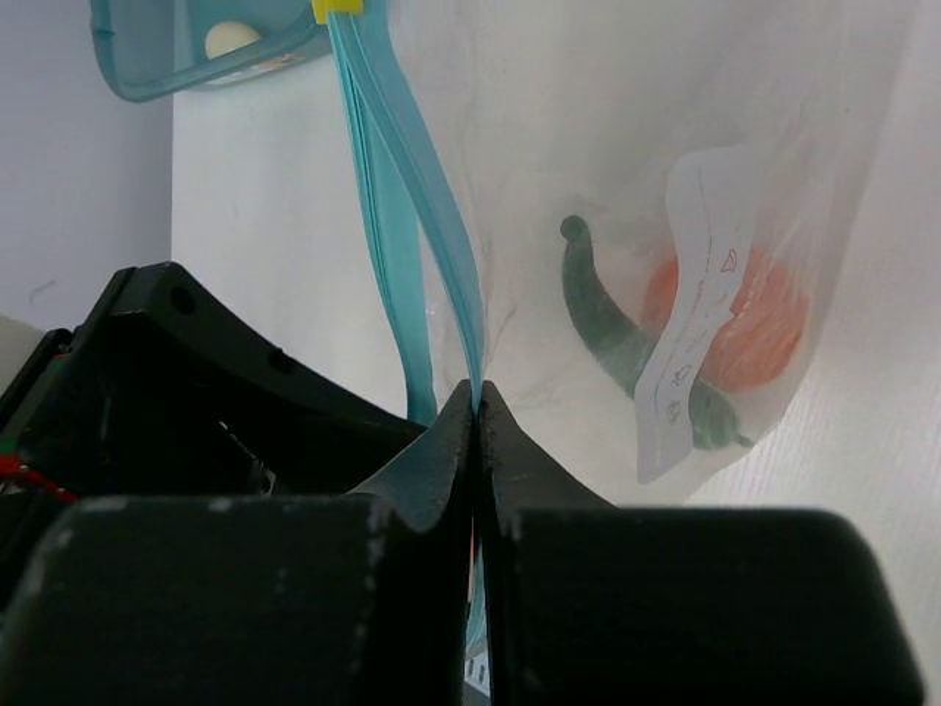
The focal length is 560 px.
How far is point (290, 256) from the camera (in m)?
0.57
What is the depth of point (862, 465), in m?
0.31
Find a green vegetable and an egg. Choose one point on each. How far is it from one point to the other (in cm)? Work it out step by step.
Green vegetable: pixel (710, 434), depth ≈ 34.5 cm
Egg: pixel (227, 37), depth ≈ 55.5 cm
Gap across the image ≈ 51.7 cm
Depth gap = 55.5 - 34.5 = 21.0 cm
Distance = √(gap across the image² + depth gap²) = √(51.7² + 21.0²) = 55.8 cm
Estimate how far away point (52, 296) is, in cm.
66.6
